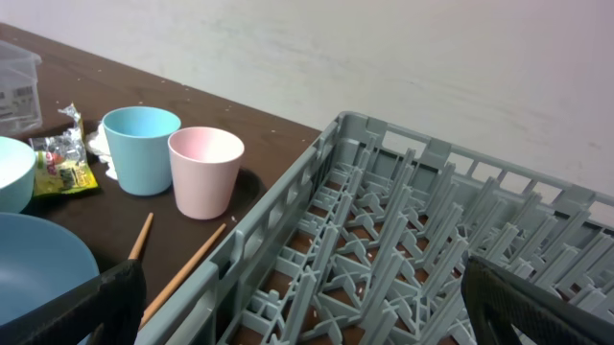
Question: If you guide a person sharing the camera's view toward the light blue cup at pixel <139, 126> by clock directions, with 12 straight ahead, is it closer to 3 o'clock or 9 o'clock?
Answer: 9 o'clock

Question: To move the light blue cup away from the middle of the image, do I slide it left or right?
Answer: left

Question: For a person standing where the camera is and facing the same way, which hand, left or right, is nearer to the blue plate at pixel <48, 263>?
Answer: left

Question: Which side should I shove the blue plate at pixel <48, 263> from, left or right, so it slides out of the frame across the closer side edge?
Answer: right

